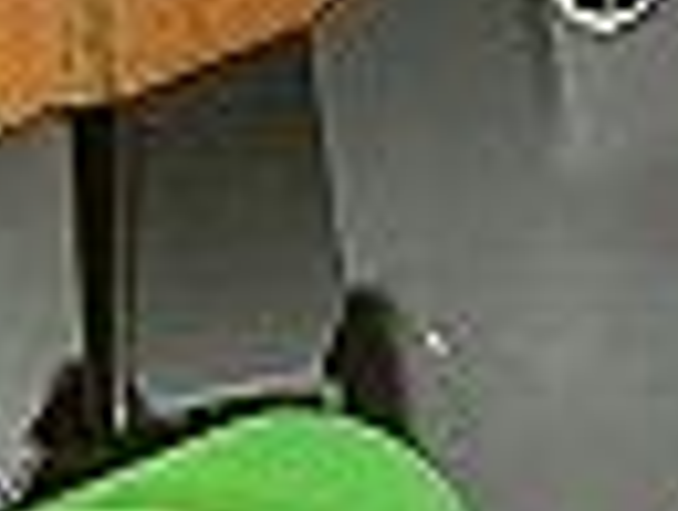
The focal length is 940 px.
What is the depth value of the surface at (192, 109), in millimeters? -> 631 millimeters
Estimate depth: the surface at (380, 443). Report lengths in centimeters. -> 18.5 centimeters
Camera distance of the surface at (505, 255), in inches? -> 19.0 inches
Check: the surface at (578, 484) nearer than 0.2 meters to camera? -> No
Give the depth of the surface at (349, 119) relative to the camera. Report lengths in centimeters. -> 53.8 centimeters
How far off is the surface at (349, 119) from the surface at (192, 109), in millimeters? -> 140 millimeters
